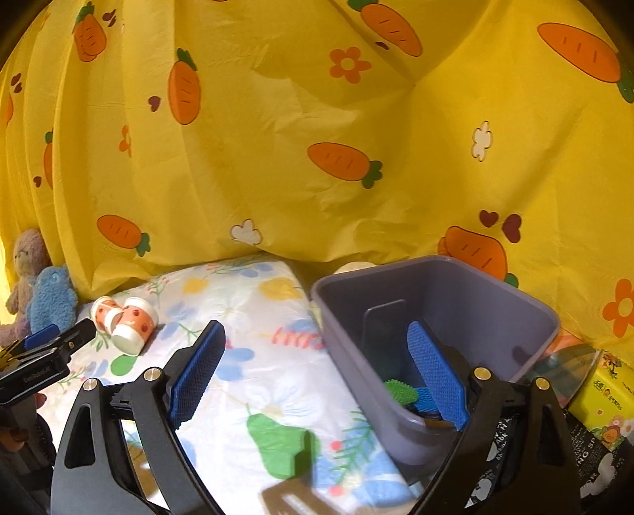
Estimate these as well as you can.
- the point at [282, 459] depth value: 16.2 cm
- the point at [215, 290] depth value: 42.5 cm
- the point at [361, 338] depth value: 34.9 cm
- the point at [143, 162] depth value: 37.9 cm
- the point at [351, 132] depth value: 46.5 cm
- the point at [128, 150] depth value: 40.1 cm
